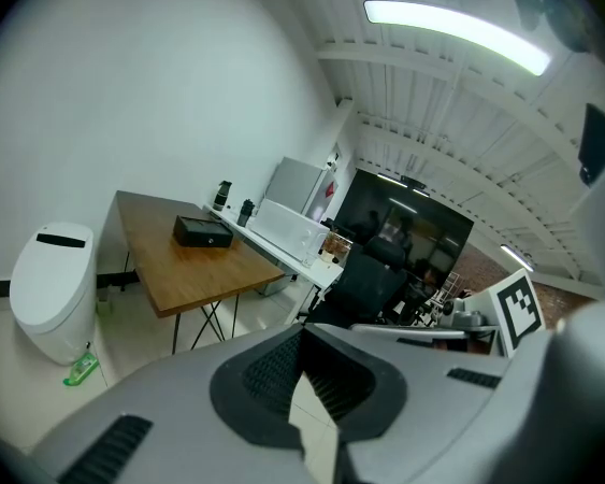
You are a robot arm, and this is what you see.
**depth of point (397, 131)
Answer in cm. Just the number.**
214.0

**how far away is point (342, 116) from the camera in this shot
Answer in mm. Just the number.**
1983

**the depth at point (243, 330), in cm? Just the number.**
116.5

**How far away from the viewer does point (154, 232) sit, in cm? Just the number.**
52.0

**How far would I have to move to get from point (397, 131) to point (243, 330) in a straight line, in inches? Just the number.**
131.9

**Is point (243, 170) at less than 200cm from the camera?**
yes

